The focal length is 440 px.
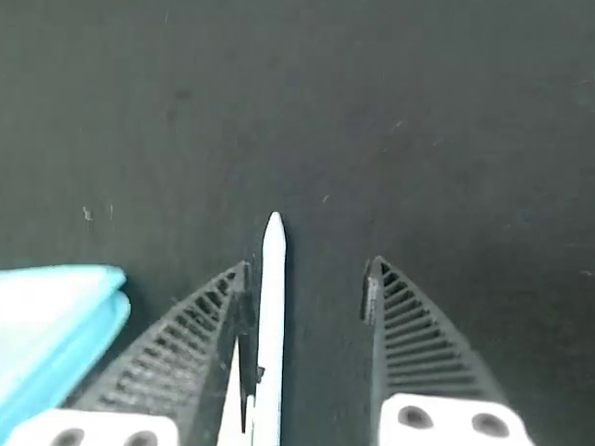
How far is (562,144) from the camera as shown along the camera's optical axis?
0.219 m

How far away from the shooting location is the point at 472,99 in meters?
0.242

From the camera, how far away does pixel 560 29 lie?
9.86 inches

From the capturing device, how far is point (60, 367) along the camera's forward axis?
0.176 m

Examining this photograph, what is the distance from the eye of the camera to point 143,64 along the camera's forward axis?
31.0cm

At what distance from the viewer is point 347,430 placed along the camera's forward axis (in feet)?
0.607

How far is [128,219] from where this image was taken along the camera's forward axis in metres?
0.255

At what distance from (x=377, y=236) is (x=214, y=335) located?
0.423ft

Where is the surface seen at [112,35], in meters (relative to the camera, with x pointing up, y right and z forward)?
(0.138, -0.135, 0.325)

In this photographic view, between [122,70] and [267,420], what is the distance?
255 mm

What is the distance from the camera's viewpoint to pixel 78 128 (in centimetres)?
29.8

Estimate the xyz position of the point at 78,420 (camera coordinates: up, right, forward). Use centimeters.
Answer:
(-3.5, -3.9, 7.8)

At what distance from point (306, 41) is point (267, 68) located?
0.104 feet

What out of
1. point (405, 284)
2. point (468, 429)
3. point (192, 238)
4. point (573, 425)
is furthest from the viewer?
point (192, 238)

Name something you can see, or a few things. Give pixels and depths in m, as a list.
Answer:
- light blue pen (271,314): 0.205 m

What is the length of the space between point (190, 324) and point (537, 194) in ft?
0.590

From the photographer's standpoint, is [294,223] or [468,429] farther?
[294,223]

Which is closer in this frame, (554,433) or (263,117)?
(554,433)
